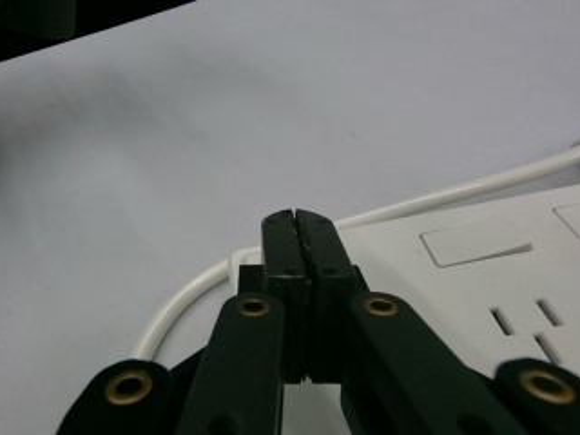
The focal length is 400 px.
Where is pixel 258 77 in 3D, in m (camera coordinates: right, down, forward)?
(-0.022, -0.094, 0.264)

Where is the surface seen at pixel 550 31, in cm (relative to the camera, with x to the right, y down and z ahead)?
(17.1, -12.3, 27.2)

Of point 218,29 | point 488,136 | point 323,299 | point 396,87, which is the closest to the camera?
point 323,299

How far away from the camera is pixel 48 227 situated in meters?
0.18

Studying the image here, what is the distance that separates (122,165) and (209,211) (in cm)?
6.7

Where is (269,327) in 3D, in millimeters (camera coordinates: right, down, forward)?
(-4, 18, 66)

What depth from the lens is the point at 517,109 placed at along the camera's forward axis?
0.706 feet

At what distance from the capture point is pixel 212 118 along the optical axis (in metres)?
0.23

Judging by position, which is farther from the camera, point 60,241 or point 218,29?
point 218,29

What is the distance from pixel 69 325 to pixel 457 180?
0.17 metres

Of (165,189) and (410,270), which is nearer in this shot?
(410,270)

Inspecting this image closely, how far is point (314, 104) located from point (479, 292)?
15.4 centimetres

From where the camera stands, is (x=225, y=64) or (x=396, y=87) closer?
(x=396, y=87)

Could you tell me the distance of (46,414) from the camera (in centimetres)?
12.2

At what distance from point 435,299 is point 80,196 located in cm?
17.1

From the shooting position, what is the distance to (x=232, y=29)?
32.4cm

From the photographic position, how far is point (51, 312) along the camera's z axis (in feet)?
0.49

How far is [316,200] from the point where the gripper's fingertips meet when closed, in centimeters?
7.0

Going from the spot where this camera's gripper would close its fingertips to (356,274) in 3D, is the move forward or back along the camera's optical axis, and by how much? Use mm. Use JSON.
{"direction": "back", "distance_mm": 35}

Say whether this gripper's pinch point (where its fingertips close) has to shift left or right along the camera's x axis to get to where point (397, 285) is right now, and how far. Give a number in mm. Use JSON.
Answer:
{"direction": "right", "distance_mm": 31}

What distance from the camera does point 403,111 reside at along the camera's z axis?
222 mm

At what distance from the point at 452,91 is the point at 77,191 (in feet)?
0.70

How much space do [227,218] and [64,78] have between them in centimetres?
21.2

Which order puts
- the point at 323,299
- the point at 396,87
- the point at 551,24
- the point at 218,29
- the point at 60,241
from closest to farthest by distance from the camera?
1. the point at 323,299
2. the point at 60,241
3. the point at 396,87
4. the point at 551,24
5. the point at 218,29

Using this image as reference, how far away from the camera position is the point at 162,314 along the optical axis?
0.14m

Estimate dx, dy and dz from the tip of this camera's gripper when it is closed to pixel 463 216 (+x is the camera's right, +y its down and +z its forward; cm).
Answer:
(5.6, -0.7, 2.1)

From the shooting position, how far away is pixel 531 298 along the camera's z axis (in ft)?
0.37
